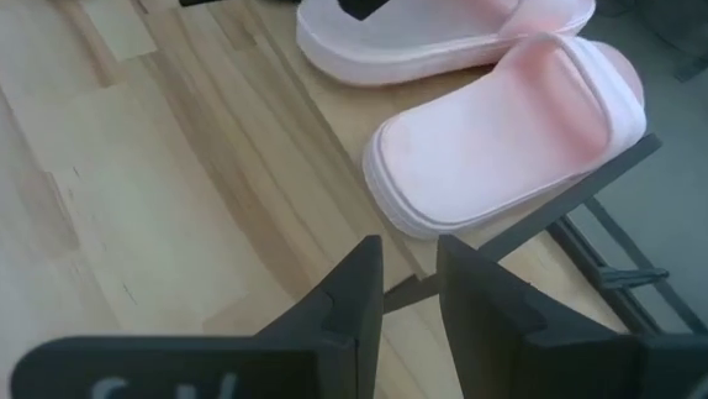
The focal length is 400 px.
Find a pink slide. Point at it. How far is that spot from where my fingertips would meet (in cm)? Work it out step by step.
Where the fingertips would meet: at (416, 248), depth: about 10.9 cm
Pink slide: at (510, 137), depth: about 25.5 cm
Ahead = object depth - fingertip depth = 25.5 - 10.9 = 14.6 cm
Right of the fingertips: about 7.4 cm
Down from the fingertips: about -4.5 cm
Total distance = sqrt(ahead^2 + right^2 + down^2) = sqrt(14.6^2 + 7.4^2 + (-4.5)^2) = 17.0 cm
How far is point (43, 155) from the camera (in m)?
0.337
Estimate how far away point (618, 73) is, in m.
0.286
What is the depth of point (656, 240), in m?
1.656
